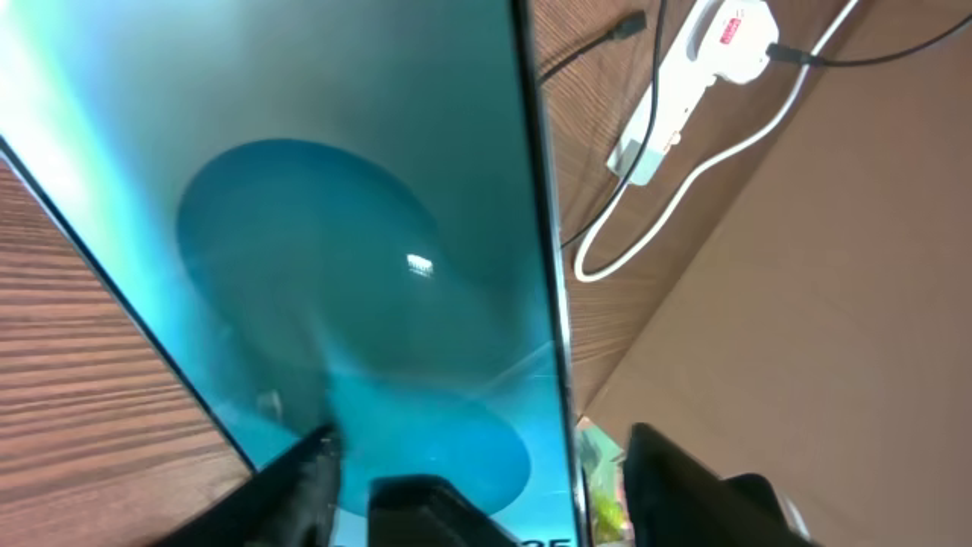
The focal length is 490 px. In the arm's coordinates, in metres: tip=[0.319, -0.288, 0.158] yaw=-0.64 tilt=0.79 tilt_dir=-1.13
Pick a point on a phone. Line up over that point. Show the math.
Phone: at (275, 152)
Spot straight below the gripper: (482, 448)
Gap right in the image ≈ -0.010 m
Gap up in the image ≈ 0.054 m
Image right, in the arm's axes = (cos(yaw), sin(yaw)) = (cos(-0.64), sin(-0.64)) = (0.802, -0.597)
Image up, in the arm's axes = (-sin(yaw), cos(yaw)) = (0.597, 0.802)
Move = gap right × image right + gap up × image up = -0.010 × (0.802, -0.597) + 0.054 × (0.597, 0.802) = (0.024, 0.049) m
Goal = tip + move = (0.319, -0.288) + (0.024, 0.049) = (0.343, -0.239) m
Distance to move = √(0.024² + 0.049²) = 0.055 m
Lined up before moving (within 0.02 m)? 0.055 ≥ 0.02, so no
